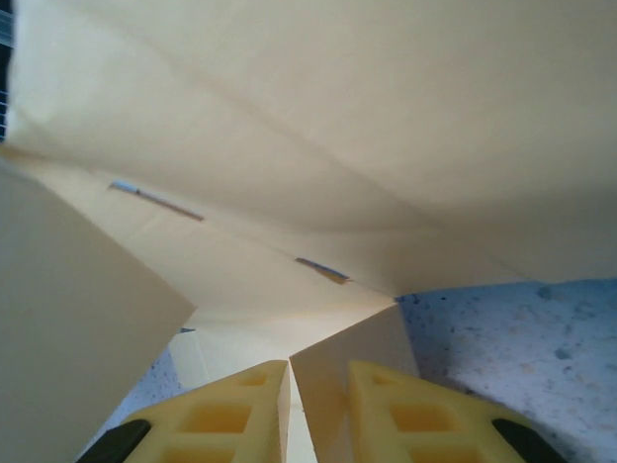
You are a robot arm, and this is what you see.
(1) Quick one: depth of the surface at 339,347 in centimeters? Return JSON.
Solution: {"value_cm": 10.0}
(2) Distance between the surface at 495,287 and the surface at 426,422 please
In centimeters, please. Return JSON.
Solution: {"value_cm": 6.8}
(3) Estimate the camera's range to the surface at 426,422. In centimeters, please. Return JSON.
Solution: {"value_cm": 7.1}
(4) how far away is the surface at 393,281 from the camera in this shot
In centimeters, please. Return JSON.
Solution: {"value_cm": 14.3}
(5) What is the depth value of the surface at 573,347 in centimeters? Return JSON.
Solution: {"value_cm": 10.7}
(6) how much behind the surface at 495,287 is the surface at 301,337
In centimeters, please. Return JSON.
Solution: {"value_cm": 5.3}
